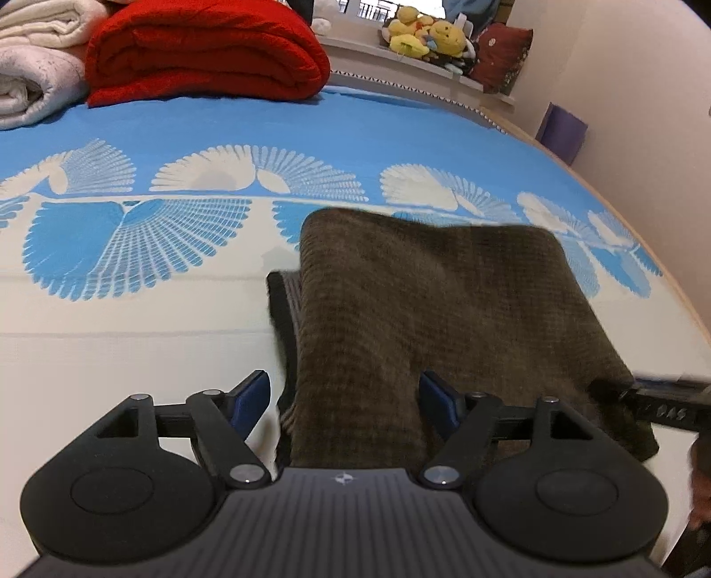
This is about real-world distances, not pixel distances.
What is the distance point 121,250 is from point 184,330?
0.122 meters

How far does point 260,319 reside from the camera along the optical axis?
0.838ft

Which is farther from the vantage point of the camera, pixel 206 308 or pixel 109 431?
pixel 206 308

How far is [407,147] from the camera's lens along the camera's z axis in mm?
620

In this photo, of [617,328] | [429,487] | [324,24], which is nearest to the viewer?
[429,487]

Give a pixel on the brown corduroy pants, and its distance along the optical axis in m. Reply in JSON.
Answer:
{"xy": [444, 303], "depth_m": 0.240}

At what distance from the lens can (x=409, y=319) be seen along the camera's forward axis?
0.207 m

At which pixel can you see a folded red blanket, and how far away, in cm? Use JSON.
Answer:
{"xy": [205, 48], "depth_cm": 50.3}

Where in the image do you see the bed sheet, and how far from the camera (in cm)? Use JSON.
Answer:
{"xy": [221, 133], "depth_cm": 48.4}

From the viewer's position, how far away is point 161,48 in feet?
1.515

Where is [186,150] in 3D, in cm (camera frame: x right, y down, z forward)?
(-24.0, -21.8, 41.9)

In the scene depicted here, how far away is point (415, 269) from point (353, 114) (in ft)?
2.014

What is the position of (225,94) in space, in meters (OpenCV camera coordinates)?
(-0.289, -0.477, 0.638)

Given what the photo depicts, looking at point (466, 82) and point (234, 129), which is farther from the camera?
point (466, 82)

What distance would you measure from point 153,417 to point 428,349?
16.2 cm

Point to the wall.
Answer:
(644, 111)

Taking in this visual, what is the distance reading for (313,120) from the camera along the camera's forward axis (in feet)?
2.014

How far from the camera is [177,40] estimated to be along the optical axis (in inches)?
18.15

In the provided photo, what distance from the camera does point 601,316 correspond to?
39.8 cm

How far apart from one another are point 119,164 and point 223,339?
0.340 meters

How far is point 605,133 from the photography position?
1.009 meters
